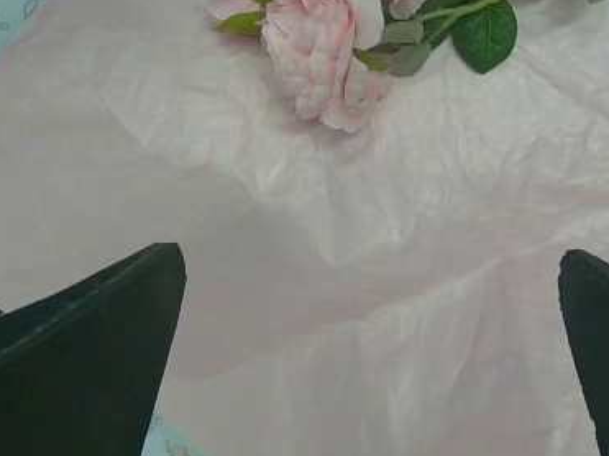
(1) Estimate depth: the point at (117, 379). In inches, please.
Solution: 4.7 inches.
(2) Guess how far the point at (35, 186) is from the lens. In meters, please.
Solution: 0.337 meters.
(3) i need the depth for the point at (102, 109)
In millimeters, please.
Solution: 331 millimeters.
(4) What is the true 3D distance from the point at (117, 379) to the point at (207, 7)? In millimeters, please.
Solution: 248 millimeters.
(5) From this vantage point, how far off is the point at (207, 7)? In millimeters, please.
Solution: 324 millimeters.
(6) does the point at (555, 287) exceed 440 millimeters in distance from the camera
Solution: No.
